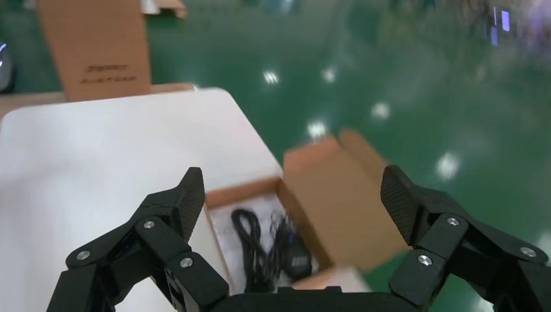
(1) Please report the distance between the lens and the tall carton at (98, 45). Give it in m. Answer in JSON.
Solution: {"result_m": 1.29}
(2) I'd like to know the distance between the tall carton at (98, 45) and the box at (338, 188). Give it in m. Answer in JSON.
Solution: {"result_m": 1.31}
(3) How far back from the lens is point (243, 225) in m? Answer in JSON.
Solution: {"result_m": 0.57}
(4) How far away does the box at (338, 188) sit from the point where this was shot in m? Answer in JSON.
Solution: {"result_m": 0.58}
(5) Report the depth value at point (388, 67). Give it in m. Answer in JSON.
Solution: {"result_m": 2.52}
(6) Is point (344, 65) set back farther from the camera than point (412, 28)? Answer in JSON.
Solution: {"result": false}
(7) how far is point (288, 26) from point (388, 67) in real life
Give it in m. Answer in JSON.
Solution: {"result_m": 1.17}
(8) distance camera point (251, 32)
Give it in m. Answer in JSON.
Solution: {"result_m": 2.85}
